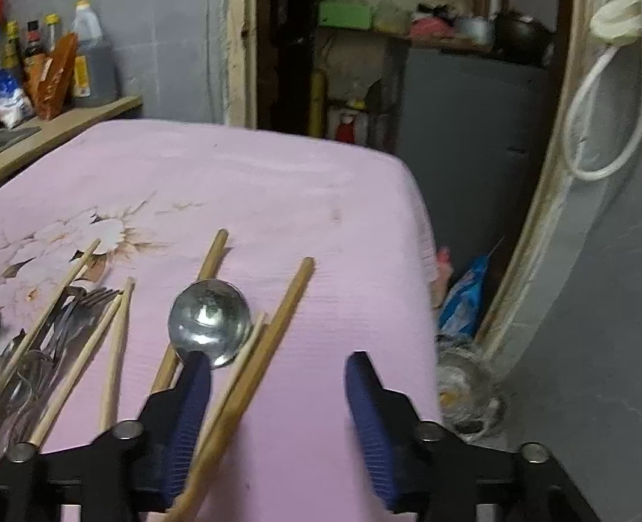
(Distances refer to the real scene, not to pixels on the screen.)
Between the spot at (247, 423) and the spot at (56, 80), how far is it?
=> around 0.793 m
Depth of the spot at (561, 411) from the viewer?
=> around 0.656 m
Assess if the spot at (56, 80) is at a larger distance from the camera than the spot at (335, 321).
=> yep
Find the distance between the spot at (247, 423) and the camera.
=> around 0.155 m
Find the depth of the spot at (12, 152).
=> around 0.432 m
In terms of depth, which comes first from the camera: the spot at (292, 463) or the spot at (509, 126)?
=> the spot at (292, 463)
